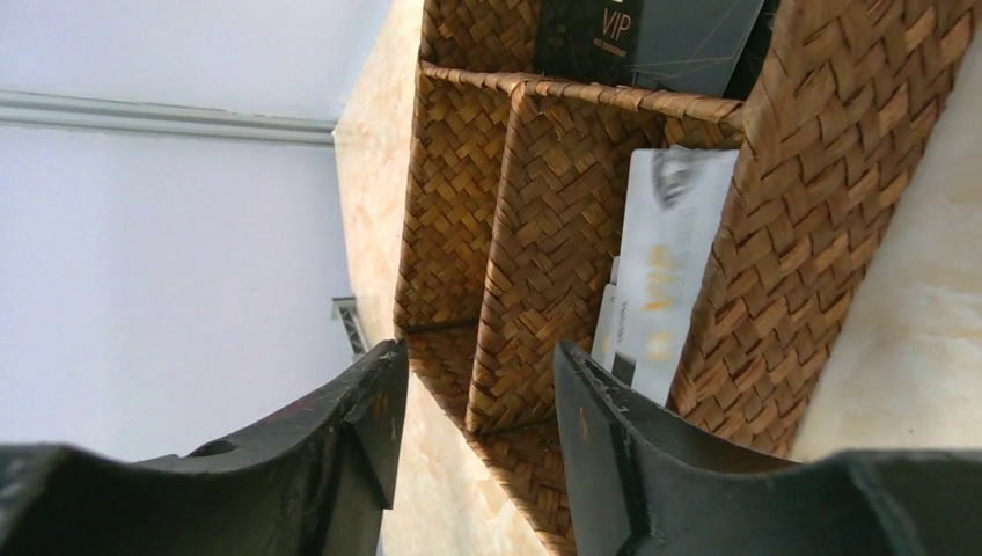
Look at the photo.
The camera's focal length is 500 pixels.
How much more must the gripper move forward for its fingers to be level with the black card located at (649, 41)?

12.8 centimeters

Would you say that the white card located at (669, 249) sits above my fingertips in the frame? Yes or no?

yes

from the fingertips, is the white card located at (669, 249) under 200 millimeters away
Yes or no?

yes

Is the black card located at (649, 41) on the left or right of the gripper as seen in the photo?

right

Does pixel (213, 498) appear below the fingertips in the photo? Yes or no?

yes

